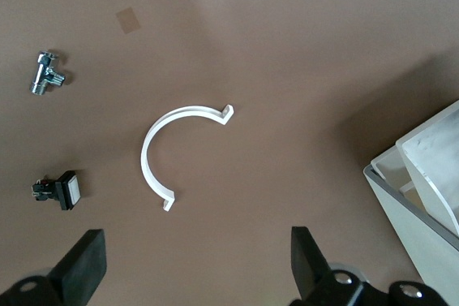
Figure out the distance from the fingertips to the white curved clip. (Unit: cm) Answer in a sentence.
The gap is 32.0 cm.

